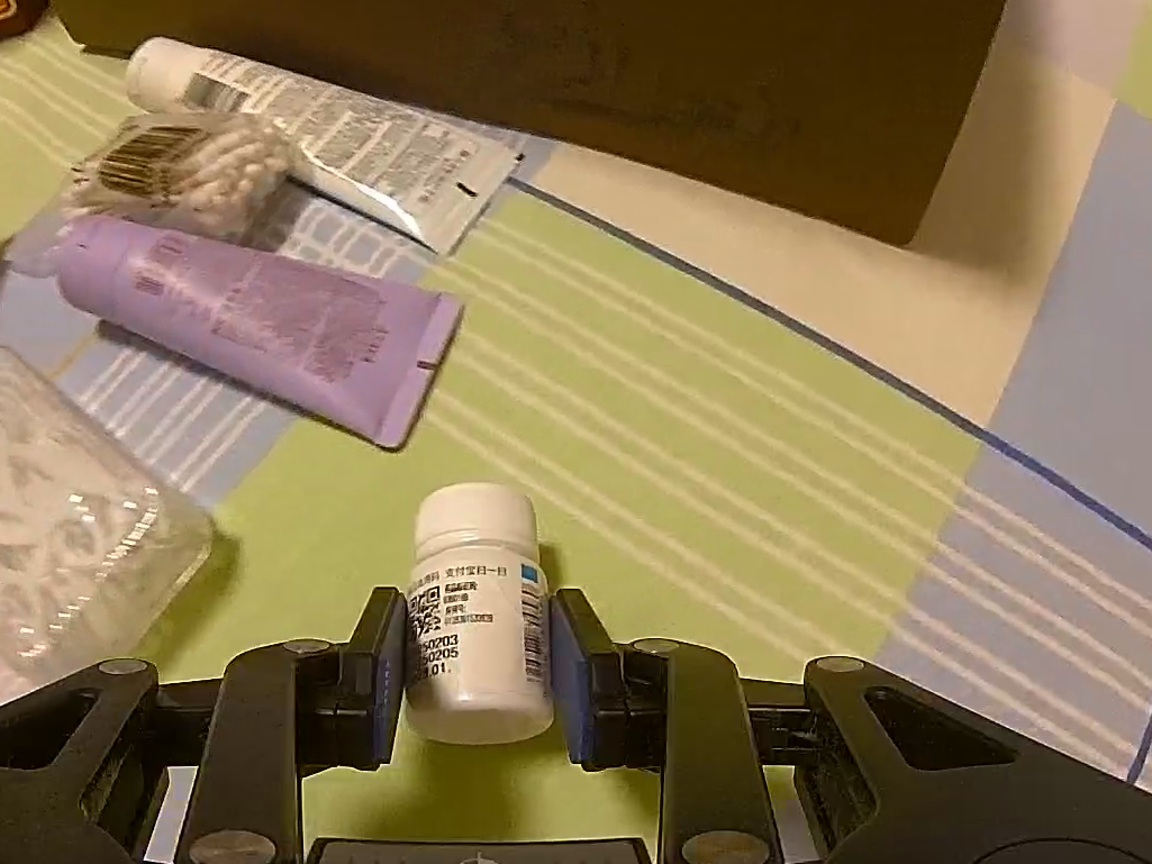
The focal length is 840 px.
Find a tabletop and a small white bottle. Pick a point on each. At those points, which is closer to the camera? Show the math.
Tabletop: at (818, 487), depth ≈ 18.6 cm
Small white bottle: at (478, 621), depth ≈ 11.9 cm
Comparison: 11.9 < 18.6
Answer: small white bottle
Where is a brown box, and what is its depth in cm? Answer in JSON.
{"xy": [504, 3], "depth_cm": 20.8}
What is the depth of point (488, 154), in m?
0.245
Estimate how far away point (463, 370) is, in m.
0.213
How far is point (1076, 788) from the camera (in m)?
0.056
